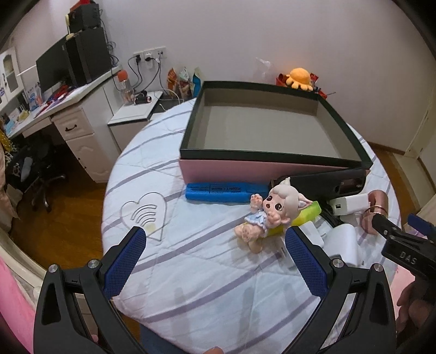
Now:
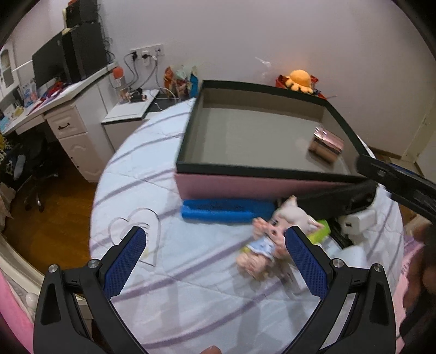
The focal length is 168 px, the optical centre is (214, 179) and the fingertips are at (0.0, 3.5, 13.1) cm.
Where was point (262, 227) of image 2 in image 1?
[258, 201]
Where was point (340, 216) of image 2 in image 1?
[331, 199]
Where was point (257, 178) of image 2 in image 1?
[254, 162]
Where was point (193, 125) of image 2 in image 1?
[195, 119]
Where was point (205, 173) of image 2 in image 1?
[207, 158]
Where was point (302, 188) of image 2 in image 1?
[295, 170]
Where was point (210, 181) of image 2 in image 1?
[211, 165]
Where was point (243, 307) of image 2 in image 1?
[241, 278]
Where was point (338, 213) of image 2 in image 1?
[329, 196]
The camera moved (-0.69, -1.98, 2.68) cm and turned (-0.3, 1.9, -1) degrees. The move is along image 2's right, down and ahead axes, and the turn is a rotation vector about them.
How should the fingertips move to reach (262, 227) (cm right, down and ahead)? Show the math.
In image 1: (258, 201)
Lens distortion: too large to triangulate
Estimated depth ≈ 14.1 cm
Right of the camera ≈ 4.4 cm
Down from the camera ≈ 4.3 cm
Offset = (right, down, depth) − fingertips = (4.4, 4.3, 14.1) − (0.0, 3.5, 13.1) = (4.4, 0.8, 1.0) cm
Between the fingers? maybe
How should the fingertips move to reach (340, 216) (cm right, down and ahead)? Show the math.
In image 1: (331, 199)
Lens distortion: too large to triangulate
Estimated depth ≈ 16.2 cm
Right of the camera ≈ 15.7 cm
Down from the camera ≈ 4.6 cm
Offset = (right, down, depth) − fingertips = (15.7, 4.6, 16.2) − (0.0, 3.5, 13.1) = (15.7, 1.1, 3.1) cm
Between the fingers? no
